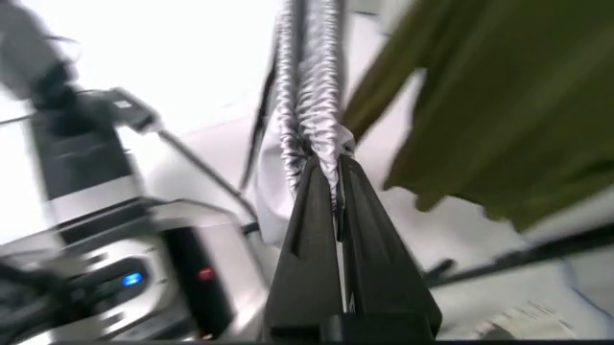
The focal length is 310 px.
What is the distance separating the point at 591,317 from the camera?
109.3 centimetres

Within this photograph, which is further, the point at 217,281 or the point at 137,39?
the point at 137,39

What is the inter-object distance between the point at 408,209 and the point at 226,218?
0.692m

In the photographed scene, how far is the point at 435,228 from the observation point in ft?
3.822

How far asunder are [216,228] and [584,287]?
129.5 centimetres

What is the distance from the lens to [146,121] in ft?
3.804

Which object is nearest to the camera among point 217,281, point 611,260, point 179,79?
point 217,281

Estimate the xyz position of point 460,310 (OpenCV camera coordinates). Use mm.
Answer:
(531, 469, 1036)

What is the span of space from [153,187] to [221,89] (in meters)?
0.517

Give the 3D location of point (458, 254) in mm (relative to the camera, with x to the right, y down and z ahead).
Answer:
(566, 302, 1131)

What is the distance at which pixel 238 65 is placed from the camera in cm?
142.1

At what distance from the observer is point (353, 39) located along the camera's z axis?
157.5 cm

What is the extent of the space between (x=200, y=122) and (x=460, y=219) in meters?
1.095

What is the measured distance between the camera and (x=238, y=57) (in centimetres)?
144.6

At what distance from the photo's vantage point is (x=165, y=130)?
120.7 centimetres

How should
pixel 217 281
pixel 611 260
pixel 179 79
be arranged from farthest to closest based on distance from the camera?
1. pixel 179 79
2. pixel 611 260
3. pixel 217 281

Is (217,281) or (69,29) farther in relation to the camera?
(69,29)

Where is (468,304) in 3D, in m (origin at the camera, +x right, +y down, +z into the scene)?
(0.565, 0.453, 1.052)

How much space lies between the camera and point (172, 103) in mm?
1275

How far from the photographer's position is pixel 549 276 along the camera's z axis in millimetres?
1143

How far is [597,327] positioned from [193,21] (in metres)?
2.095

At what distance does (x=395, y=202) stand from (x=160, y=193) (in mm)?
859
